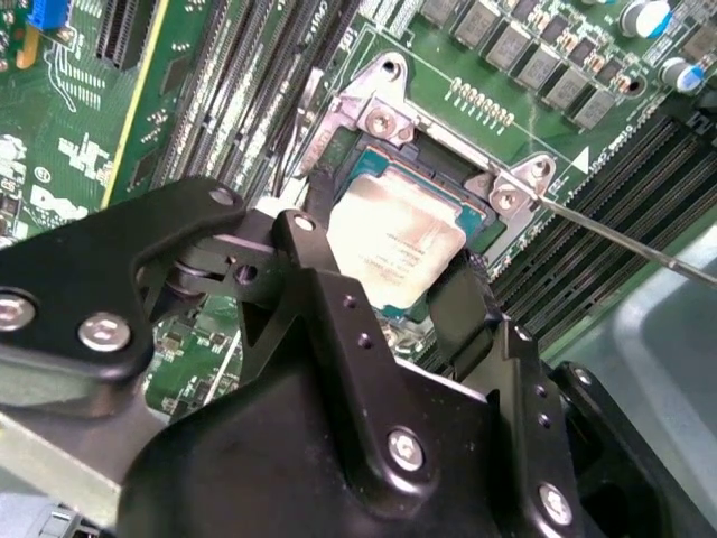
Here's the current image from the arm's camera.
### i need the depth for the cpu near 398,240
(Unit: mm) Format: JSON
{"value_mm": 143}

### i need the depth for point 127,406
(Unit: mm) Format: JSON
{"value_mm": 62}

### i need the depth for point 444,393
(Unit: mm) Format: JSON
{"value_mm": 88}

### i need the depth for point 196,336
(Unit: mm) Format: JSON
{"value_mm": 187}

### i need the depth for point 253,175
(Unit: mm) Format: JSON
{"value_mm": 142}

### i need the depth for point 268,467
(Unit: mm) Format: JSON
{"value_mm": 58}

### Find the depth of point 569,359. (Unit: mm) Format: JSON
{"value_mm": 178}

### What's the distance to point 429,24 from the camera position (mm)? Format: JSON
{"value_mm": 118}

